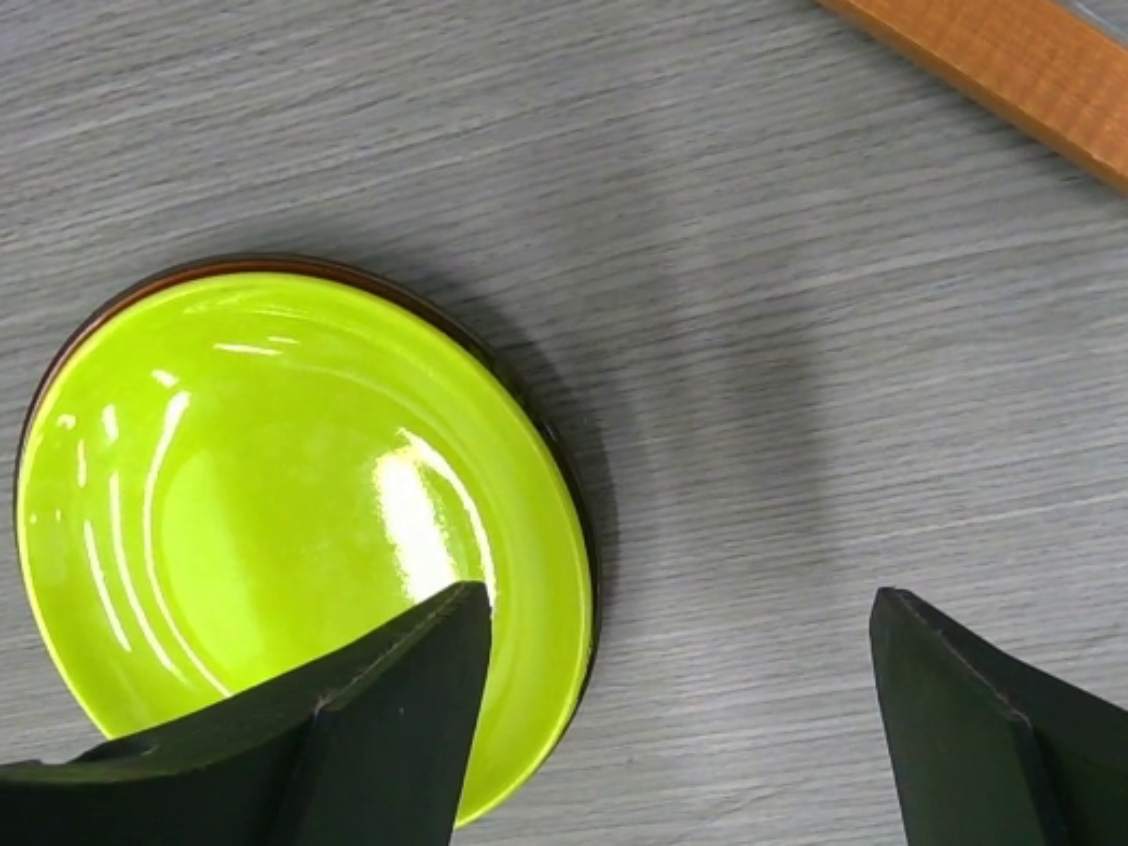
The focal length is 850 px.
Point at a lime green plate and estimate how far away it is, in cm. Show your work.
Position in the image: (268, 456)
Opposite edges: (23, 449), (592, 593)
Apparent span = sqrt((592 - 23)**2 + (593 - 449)**2) = 587 px
Real span ~ 14.4 cm
Depth = focal length * real span / apparent span = 850 * 14.4 / 587 = 20.9 cm
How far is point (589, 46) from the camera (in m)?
0.19
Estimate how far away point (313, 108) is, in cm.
20.3
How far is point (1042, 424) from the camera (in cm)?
20.2
